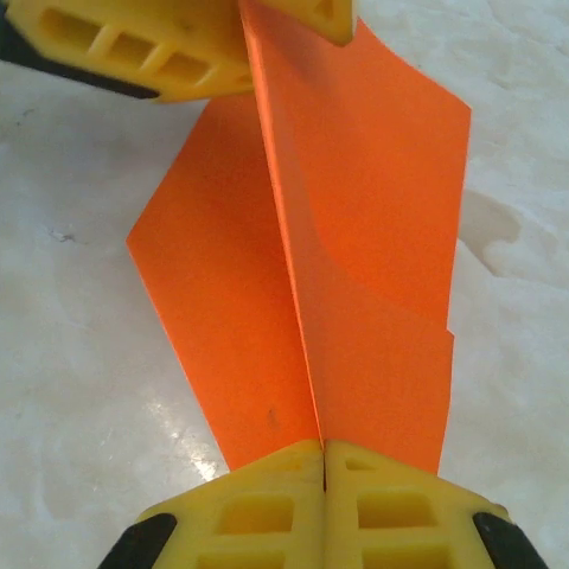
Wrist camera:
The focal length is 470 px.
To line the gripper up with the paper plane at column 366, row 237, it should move 1.4 cm to the right and 2.5 cm up.
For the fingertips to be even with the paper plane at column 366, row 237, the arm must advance 6.5 cm.
